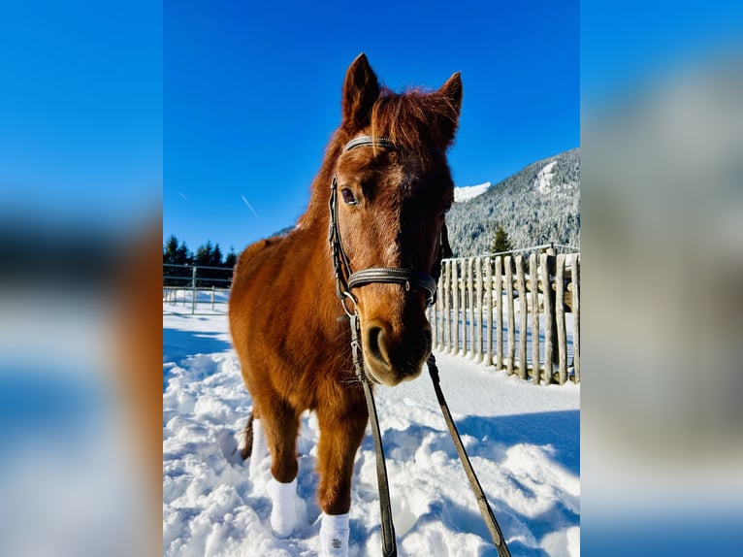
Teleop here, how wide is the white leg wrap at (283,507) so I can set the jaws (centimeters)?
9.0 centimeters
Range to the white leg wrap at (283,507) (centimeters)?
151.8 centimeters
